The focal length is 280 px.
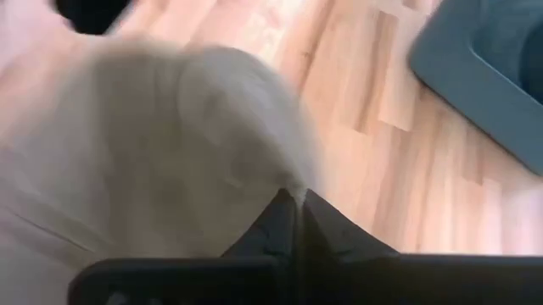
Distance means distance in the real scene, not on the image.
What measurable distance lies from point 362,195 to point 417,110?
137 millimetres

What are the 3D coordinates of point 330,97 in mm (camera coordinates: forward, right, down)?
(317, 70, -66)

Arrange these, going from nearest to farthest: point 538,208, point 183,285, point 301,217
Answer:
1. point 183,285
2. point 301,217
3. point 538,208

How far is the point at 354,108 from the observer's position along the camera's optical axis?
31.7 centimetres

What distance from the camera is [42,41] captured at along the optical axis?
0.282 meters

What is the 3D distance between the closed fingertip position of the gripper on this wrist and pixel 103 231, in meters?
0.197

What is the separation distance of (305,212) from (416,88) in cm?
32.5

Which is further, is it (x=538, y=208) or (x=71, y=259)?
(x=538, y=208)

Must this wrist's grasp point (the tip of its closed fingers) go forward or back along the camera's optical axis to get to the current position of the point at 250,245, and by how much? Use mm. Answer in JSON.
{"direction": "back", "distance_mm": 47}

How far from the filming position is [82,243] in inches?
8.79

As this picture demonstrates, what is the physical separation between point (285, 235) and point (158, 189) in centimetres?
19.6

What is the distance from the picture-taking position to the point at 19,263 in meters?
0.211

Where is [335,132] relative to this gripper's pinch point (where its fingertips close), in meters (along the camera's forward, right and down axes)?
(0.191, 0.061, -0.042)

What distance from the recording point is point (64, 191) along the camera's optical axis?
0.234 metres

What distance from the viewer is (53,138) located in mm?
248

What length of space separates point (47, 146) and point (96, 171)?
0.050 meters

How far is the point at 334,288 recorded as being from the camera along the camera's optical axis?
0.064 metres

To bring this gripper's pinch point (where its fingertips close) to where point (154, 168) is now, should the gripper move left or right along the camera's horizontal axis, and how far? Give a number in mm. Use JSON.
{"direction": "left", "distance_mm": 111}

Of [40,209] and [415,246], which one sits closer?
[40,209]

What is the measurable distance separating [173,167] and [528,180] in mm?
398

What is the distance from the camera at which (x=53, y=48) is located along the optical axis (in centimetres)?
28.1

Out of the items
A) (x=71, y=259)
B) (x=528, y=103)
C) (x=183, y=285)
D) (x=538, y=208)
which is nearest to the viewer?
(x=183, y=285)

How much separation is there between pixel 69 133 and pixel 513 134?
18.01 inches

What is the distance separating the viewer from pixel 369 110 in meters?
0.319

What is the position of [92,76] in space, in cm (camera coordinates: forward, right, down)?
(27.5, -17.9, -7.8)

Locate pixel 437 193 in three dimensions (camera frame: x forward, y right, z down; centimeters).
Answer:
(29.5, 18.1, 4.3)

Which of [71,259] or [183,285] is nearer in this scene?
[183,285]
